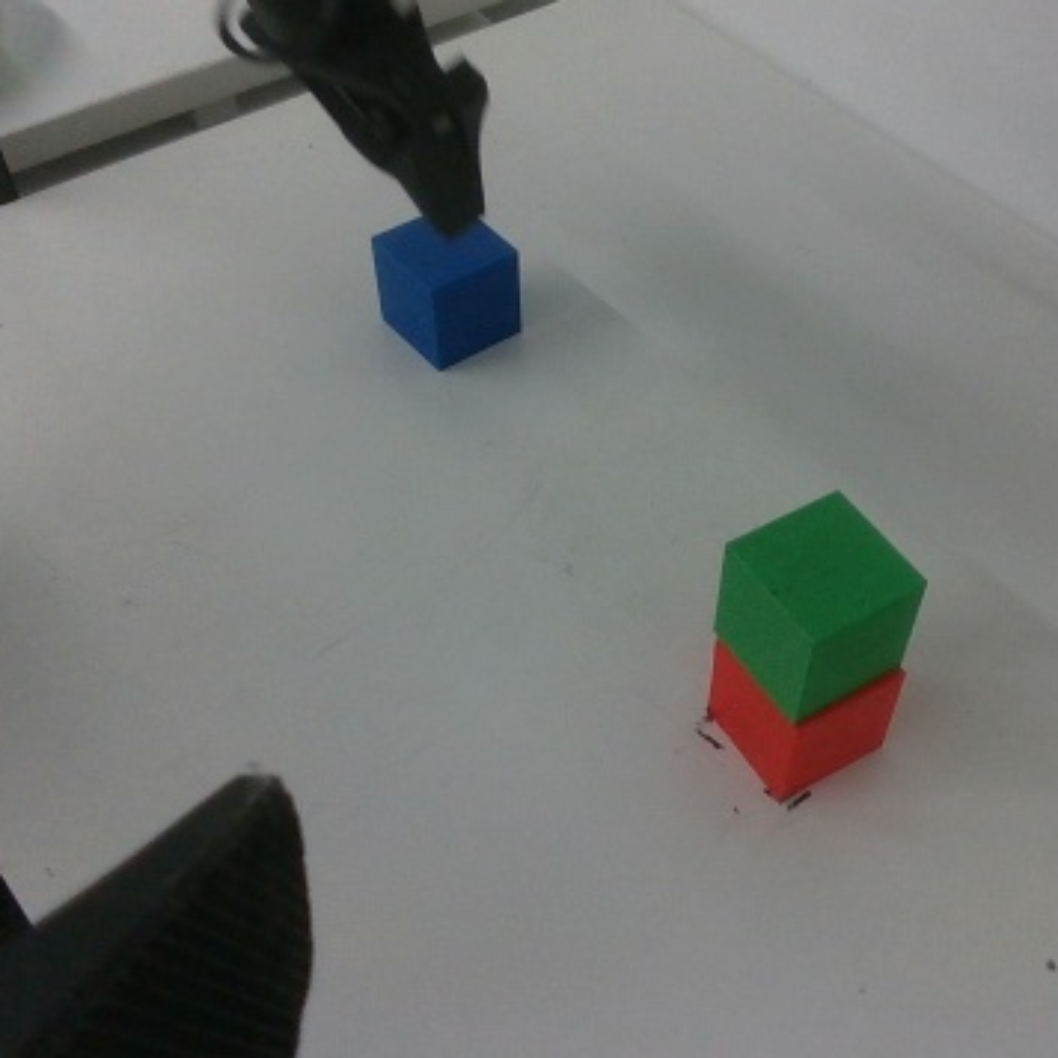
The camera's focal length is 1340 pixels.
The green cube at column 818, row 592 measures 2.6 inches across.
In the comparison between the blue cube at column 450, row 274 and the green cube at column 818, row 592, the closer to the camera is the green cube.
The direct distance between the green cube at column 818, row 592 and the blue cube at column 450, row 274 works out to 10.4 inches.
